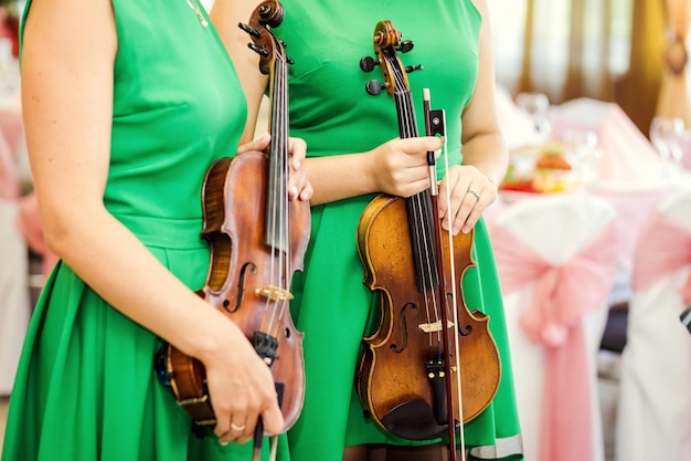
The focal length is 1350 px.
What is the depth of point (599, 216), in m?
2.788
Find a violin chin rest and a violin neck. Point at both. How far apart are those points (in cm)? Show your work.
Violin chin rest: pixel (413, 421), depth: about 182.4 cm
Violin neck: pixel (418, 205), depth: about 185.4 cm
Offset across the image: about 29.4 cm
Depth offset = 185.4 - 182.4 = 3.0 cm
Straight-line distance = sqrt(offset across the image^2 + depth offset^2) = sqrt(29.4^2 + 3.0^2) = 29.6 cm
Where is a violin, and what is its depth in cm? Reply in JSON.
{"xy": [418, 293], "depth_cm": 184.1}
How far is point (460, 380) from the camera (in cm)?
187.7
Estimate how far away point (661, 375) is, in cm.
281.7
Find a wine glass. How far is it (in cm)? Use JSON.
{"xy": [668, 139], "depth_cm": 373.2}
